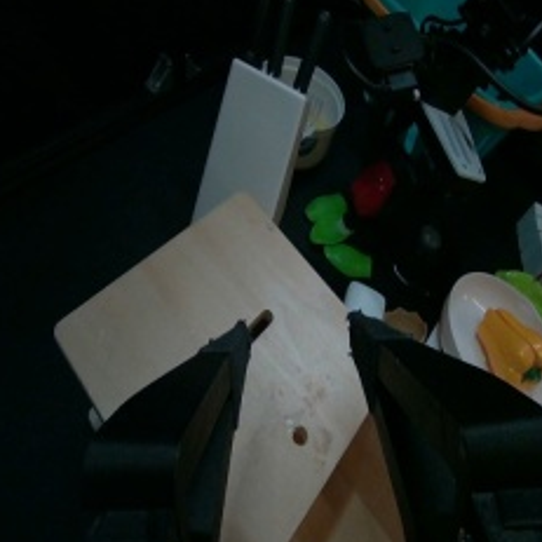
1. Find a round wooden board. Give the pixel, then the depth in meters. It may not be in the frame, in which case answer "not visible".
not visible
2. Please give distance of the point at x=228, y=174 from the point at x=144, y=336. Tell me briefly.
Roughly 0.165 m in a straight line.
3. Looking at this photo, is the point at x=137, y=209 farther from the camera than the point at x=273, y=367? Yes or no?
yes
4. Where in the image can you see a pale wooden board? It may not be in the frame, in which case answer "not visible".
x=191, y=315
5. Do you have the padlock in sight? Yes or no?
no
